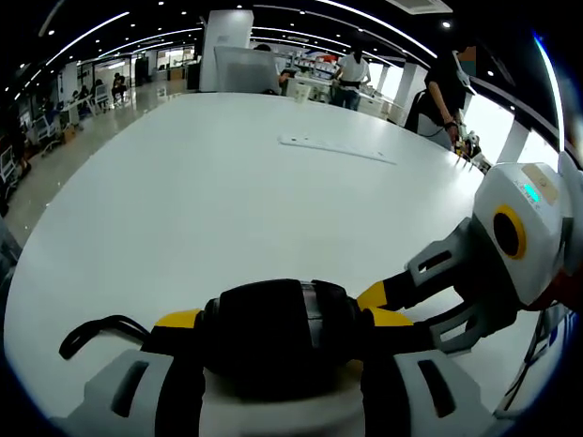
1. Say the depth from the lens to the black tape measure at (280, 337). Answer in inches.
2.7 inches.
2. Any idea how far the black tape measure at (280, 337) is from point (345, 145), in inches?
18.5 inches.
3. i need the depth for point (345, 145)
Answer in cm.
45.6 centimetres.
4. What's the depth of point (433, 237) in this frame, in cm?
26.6 centimetres.
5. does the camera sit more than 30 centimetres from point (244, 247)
No.
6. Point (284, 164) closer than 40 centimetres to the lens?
Yes.
